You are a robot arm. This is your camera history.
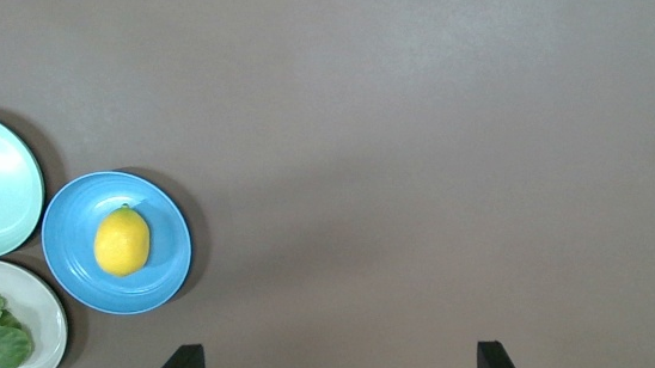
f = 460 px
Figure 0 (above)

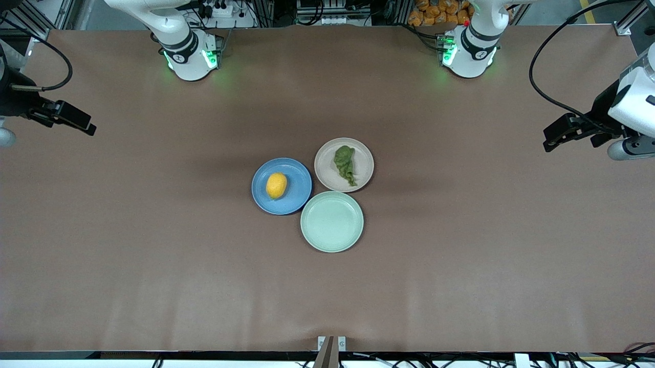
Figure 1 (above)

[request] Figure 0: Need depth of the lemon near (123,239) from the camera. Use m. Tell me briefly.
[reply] Its depth is about 0.566 meters.
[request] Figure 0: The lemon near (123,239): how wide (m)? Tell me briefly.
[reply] Approximately 0.066 meters.
